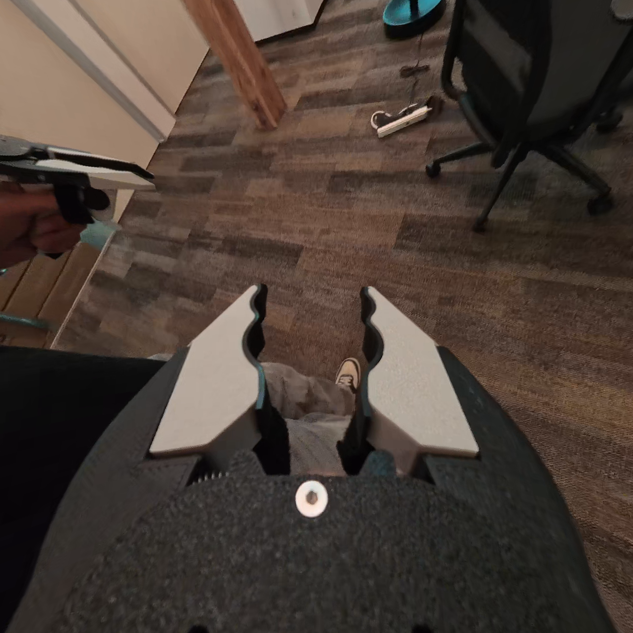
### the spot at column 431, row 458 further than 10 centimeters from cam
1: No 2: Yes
1

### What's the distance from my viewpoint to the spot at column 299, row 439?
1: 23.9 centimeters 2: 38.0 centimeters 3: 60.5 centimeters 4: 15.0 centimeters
2

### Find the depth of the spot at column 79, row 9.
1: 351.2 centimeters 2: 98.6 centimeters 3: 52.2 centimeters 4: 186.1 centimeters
4

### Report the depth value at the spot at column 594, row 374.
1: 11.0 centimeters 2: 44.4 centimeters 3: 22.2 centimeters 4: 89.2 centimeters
4

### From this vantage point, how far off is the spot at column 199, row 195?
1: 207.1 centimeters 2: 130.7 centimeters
1

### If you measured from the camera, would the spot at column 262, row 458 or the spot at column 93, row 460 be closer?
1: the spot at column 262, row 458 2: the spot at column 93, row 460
2

